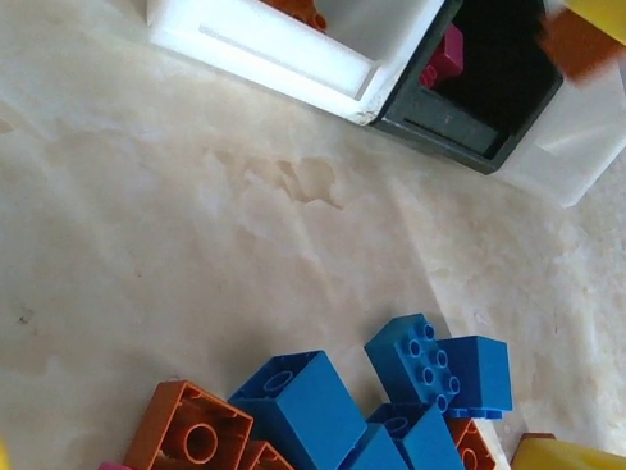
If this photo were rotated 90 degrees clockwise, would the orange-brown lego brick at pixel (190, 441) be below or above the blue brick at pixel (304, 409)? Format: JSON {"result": "above"}
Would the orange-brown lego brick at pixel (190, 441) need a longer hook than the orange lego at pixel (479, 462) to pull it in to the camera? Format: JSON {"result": "no"}
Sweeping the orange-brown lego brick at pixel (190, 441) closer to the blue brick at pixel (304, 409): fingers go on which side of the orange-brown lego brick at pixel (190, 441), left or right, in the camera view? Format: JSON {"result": "left"}
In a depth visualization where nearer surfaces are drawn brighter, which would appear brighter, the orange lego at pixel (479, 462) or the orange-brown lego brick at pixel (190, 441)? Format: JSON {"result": "the orange-brown lego brick"}
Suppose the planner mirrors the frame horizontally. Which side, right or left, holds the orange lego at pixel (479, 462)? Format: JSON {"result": "left"}
